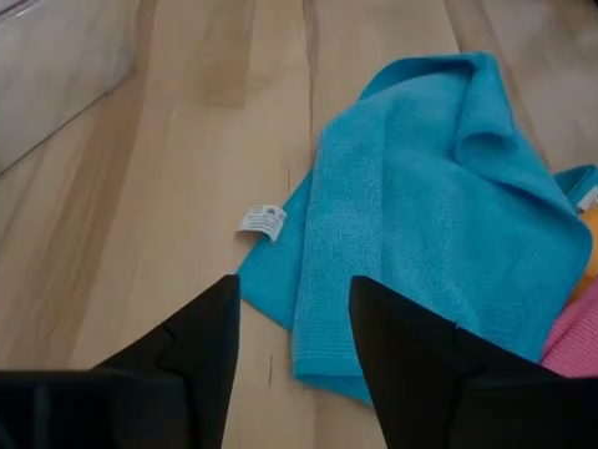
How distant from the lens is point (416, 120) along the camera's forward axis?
0.268 meters

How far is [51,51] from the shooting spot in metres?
0.249

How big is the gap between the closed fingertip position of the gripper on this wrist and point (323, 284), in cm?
9.1

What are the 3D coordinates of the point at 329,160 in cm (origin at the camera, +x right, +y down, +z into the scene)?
(1.7, -3.8, 24.1)

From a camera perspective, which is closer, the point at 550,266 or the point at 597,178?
the point at 550,266

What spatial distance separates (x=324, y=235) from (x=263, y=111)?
0.104 m

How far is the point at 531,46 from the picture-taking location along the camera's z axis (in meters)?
0.400

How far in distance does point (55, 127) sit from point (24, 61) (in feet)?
0.194

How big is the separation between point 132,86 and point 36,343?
6.49 inches

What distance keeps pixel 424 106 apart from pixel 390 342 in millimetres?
228

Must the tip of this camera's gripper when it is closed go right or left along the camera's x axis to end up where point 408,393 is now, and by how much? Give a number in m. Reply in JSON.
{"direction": "right", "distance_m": 0.019}

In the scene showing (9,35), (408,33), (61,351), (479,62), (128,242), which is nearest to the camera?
(61,351)

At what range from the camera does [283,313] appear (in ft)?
0.657

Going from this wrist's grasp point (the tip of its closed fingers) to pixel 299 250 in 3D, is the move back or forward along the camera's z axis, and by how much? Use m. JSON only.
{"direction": "forward", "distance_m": 0.107}

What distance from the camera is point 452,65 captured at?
307 millimetres

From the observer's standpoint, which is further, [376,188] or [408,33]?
[408,33]

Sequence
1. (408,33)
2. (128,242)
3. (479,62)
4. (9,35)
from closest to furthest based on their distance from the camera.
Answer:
(128,242)
(9,35)
(479,62)
(408,33)

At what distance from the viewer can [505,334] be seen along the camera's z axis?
0.205 metres

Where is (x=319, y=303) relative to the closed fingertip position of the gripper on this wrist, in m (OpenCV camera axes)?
(0.008, 0.018, 0.085)

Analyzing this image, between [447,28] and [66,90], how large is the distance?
32.6cm

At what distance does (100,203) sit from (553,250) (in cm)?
24.5

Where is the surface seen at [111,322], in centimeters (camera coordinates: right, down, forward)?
(-8.8, 4.6, 18.1)

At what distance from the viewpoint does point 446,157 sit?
26.4 centimetres

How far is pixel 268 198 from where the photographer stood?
23.4 centimetres

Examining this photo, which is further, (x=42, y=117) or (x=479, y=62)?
(x=479, y=62)

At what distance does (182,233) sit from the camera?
211 mm

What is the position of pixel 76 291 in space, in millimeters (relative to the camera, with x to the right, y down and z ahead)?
(-106, 32, 183)
